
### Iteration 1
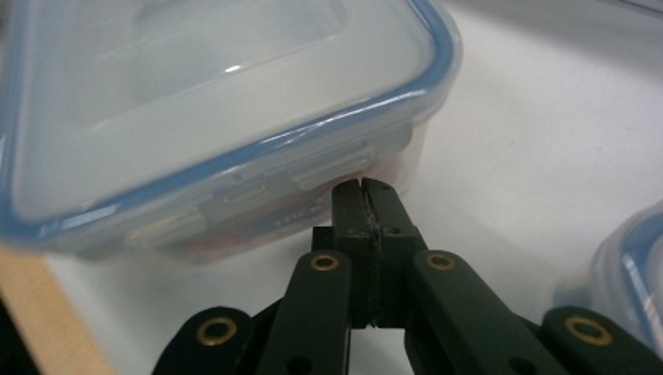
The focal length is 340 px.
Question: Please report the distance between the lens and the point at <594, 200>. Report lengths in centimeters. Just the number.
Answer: 12.9

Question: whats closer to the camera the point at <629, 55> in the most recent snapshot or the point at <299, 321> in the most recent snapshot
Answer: point at <299, 321> in the most recent snapshot


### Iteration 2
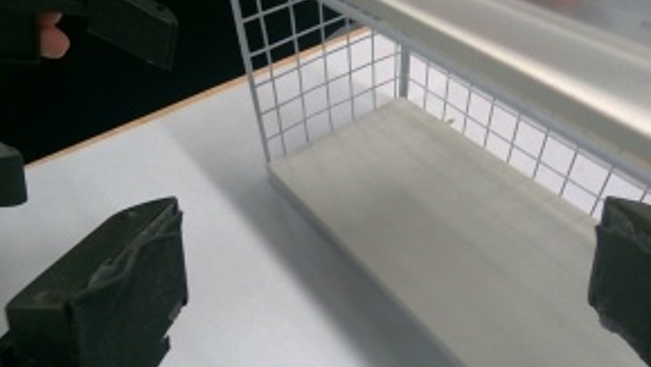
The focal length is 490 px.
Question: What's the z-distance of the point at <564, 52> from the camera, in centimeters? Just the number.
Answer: 15.8

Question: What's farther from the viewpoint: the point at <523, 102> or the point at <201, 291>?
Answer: point at <201, 291>

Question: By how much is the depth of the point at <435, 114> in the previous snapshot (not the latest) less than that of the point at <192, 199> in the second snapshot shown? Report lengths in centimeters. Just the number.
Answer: 26.2

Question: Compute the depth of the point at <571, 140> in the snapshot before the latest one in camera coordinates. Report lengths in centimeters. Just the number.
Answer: 14.1

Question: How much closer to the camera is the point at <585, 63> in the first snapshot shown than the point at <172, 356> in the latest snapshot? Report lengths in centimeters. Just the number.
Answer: 16.1

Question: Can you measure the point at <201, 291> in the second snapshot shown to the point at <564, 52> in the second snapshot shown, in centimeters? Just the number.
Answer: 28.1

